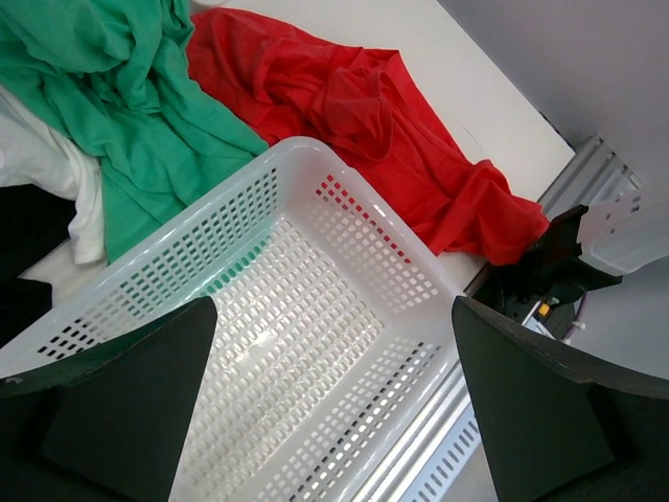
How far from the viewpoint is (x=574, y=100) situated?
658 millimetres

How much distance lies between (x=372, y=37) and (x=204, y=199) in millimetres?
390

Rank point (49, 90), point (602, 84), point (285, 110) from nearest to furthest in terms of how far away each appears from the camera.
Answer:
point (49, 90)
point (285, 110)
point (602, 84)

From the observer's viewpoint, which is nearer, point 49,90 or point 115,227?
point 49,90

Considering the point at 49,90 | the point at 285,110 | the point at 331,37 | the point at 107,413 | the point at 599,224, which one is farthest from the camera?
the point at 331,37

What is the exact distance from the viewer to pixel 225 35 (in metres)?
0.473

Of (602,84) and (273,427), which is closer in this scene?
(273,427)

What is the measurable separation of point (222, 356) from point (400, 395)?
18.5cm

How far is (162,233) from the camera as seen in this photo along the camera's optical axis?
1.097 feet

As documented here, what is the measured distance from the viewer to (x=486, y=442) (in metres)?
0.118

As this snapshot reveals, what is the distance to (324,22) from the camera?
1.856ft

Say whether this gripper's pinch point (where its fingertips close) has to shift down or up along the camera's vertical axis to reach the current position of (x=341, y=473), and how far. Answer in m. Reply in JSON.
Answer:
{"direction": "down", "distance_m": 0.172}

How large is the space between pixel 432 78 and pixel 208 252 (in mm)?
417

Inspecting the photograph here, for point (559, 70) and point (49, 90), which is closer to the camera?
point (49, 90)

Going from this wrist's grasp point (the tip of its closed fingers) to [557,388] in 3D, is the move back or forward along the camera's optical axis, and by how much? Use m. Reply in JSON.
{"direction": "back", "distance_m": 0.070}

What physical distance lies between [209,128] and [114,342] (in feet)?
1.203

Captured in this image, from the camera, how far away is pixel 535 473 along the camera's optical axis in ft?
0.292

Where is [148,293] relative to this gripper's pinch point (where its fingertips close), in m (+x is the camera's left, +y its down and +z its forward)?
(0.169, 0.015, 0.220)

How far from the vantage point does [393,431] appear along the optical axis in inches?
13.85

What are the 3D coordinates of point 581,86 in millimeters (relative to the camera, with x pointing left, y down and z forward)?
(-383, -268, 635)

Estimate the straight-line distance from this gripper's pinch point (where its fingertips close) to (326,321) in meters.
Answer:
0.319

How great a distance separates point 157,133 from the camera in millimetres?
402

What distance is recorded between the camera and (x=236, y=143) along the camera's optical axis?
1.424 feet

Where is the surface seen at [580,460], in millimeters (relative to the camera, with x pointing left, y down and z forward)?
(-43, 36, 72)

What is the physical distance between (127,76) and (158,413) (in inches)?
14.71

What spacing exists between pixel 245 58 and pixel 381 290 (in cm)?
30.5

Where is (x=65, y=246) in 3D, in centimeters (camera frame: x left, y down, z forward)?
(27.2, -1.1, 40.5)
